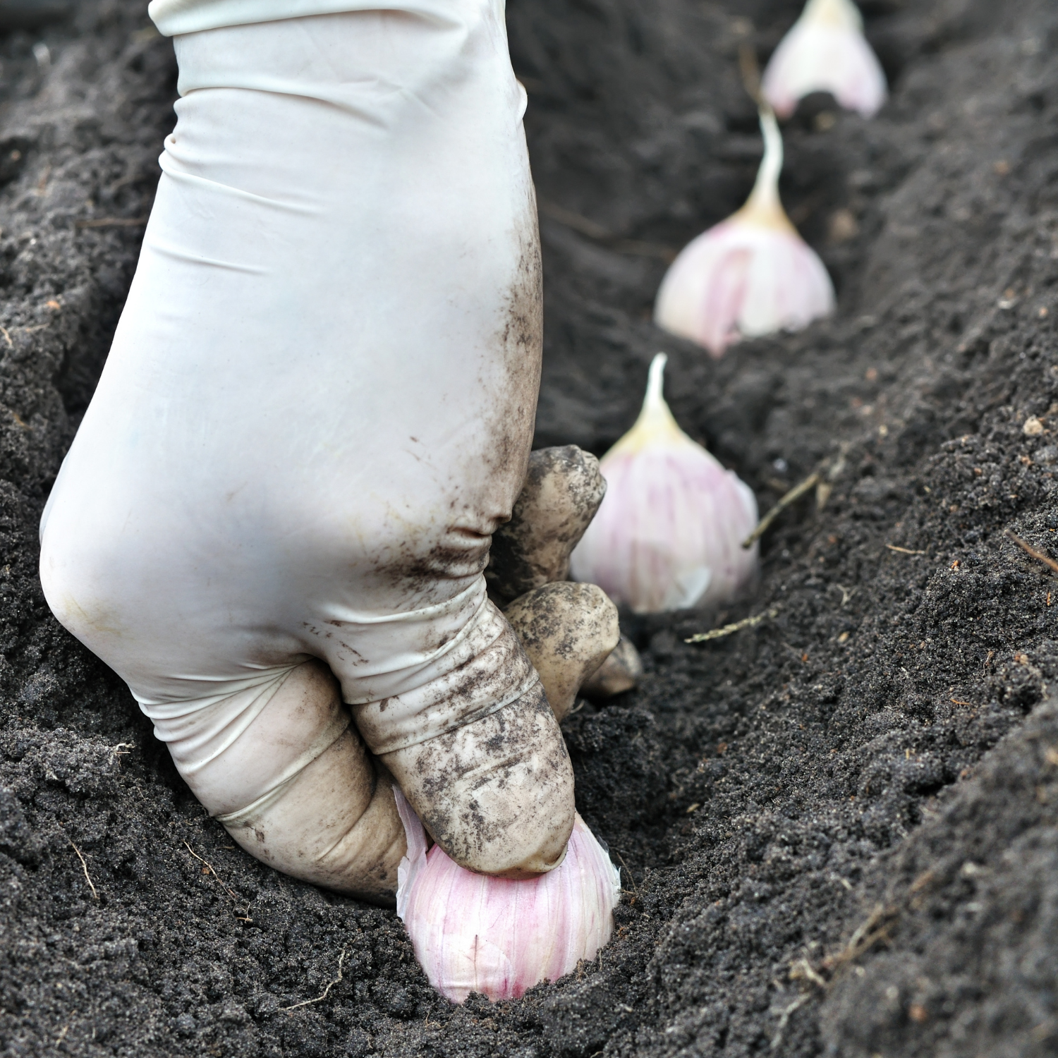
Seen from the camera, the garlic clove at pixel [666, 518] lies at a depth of 269 millimetres.
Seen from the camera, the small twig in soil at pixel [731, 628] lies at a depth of 255 millimetres.
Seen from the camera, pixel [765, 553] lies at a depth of 283 millimetres.
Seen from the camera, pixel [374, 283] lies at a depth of 194 millimetres.
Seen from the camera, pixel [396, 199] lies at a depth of 194 millimetres.
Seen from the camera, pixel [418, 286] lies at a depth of 195 millimetres.
